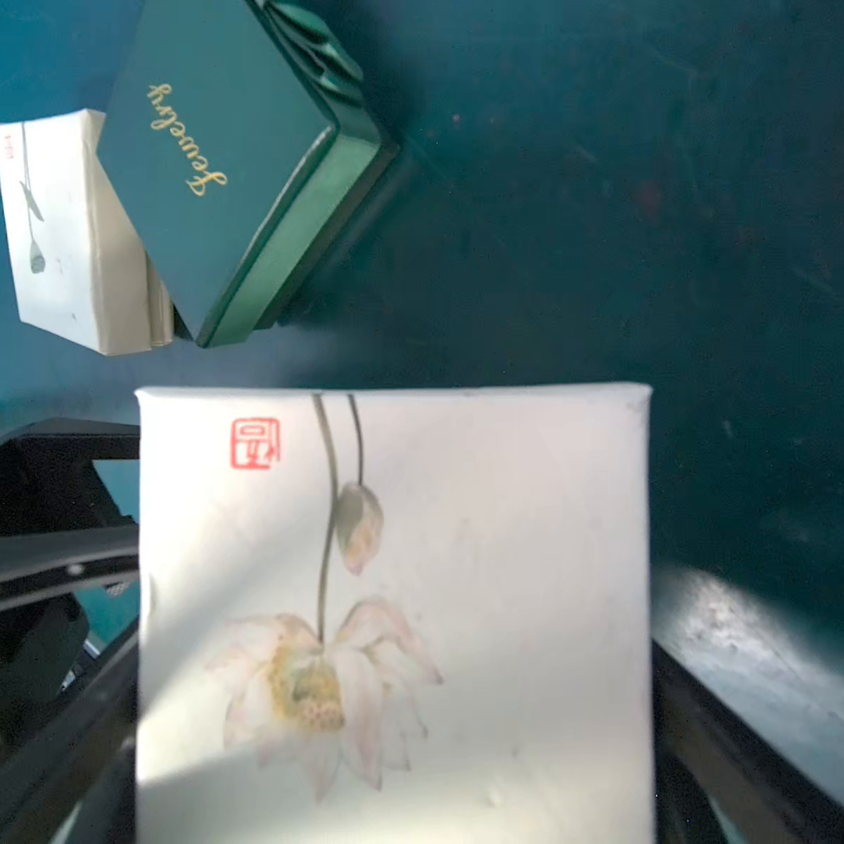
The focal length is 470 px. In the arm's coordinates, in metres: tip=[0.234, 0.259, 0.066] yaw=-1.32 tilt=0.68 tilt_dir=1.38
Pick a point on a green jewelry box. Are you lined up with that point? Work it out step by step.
Green jewelry box: pixel (244, 150)
Going straight down, the gripper lands at: (405, 682)
Offset right in the picture ≈ -0.068 m
Offset up in the picture ≈ 0.108 m
Picture right, in the arm's axes = (cos(yaw), sin(yaw)) = (cos(-1.32), sin(-1.32)) = (0.248, -0.969)
Picture up, in the arm's axes = (-sin(yaw), cos(yaw)) = (0.969, 0.248)
Move = offset right × picture right + offset up × picture up = -0.068 × (0.248, -0.969) + 0.108 × (0.969, 0.248) = (0.088, 0.093) m
Goal = tip + move = (0.234, 0.259) + (0.088, 0.093) = (0.322, 0.352) m
Length of the move = √(0.088² + 0.093²) = 0.128 m
Lined up (within 0.02 m)? 0.128 ≥ 0.02, so no
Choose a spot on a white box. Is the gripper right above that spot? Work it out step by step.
White box: pixel (84, 276)
Going straight down, the gripper lands at: (405, 682)
Offset right in the picture ≈ -0.167 m
Offset up in the picture ≈ 0.080 m
Picture right, in the arm's axes = (cos(yaw), sin(yaw)) = (cos(-1.32), sin(-1.32)) = (0.248, -0.969)
Picture up, in the arm's axes = (-sin(yaw), cos(yaw)) = (0.969, 0.248)
Move = offset right × picture right + offset up × picture up = -0.167 × (0.248, -0.969) + 0.080 × (0.969, 0.248) = (0.036, 0.182) m
Goal = tip + move = (0.234, 0.259) + (0.036, 0.182) = (0.270, 0.441) m
Length of the move = √(0.036² + 0.182²) = 0.186 m
Lined up (within 0.02 m)? 0.186 ≥ 0.02, so no
